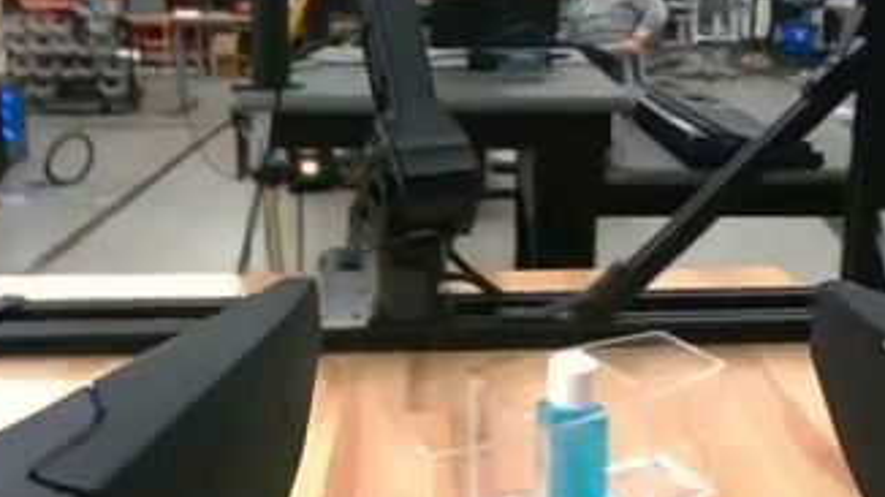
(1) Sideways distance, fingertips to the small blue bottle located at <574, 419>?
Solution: Roughly 3.1 cm to the right.
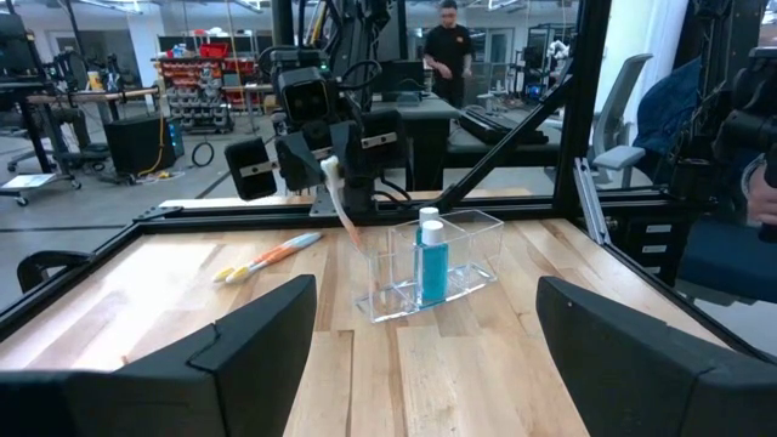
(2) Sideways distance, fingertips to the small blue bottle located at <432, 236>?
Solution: Roughly 3.1 cm to the right.
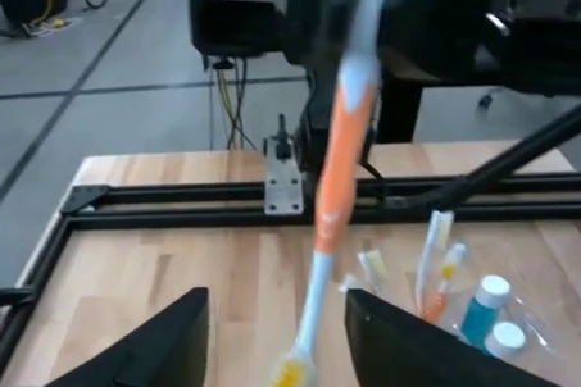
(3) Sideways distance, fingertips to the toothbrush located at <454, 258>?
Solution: Roughly 13.1 cm to the right.
